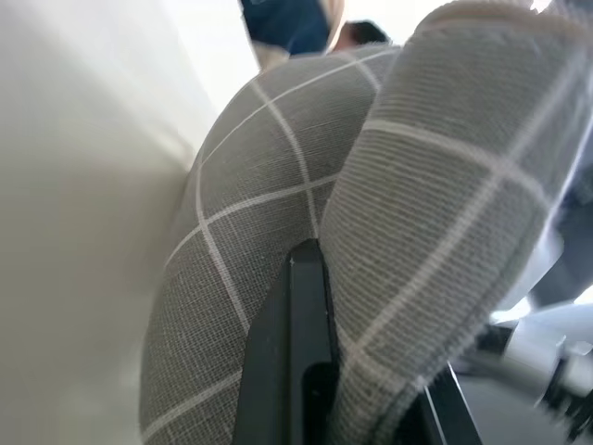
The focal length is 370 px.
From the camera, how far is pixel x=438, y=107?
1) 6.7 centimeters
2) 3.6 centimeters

1

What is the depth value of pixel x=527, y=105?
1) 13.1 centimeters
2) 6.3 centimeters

2

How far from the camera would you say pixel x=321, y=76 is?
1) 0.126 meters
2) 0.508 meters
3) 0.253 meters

1

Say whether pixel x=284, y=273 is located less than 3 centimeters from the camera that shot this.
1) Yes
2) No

2

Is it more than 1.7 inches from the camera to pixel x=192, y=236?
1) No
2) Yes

2

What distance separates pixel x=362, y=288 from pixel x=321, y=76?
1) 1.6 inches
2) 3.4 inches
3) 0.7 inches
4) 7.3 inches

2

